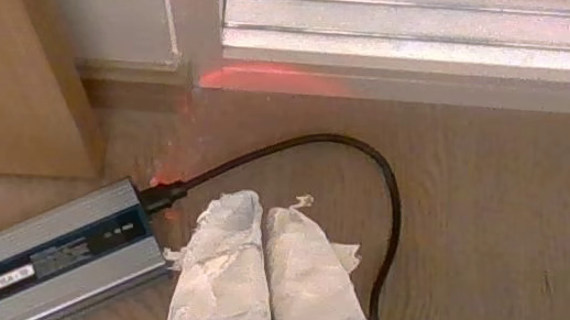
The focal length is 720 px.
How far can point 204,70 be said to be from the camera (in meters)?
0.821

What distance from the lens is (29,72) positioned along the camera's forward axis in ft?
1.899

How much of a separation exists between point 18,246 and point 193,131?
240 mm

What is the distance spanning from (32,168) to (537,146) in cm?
55.4

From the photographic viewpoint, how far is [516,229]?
0.799m

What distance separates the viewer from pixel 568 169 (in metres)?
0.835

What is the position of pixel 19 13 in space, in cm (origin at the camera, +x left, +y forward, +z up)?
(19.2, 51.2, 10.5)

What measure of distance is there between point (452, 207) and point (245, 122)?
0.804 feet

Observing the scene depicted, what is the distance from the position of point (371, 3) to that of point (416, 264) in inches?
11.27

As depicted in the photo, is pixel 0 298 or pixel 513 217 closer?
pixel 0 298

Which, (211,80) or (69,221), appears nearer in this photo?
(69,221)

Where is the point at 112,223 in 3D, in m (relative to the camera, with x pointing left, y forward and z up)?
(0.175, 0.711, -0.064)

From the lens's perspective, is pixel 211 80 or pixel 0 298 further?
pixel 211 80

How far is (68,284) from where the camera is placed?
0.680 m

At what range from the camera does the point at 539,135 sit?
2.792 feet

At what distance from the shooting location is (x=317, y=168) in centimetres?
81.3

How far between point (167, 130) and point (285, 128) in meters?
0.134

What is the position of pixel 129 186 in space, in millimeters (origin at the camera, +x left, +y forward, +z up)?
(162, 729, -27)

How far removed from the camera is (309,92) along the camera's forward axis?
849mm

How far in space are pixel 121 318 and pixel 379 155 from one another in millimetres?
334

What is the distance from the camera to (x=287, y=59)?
2.648 feet
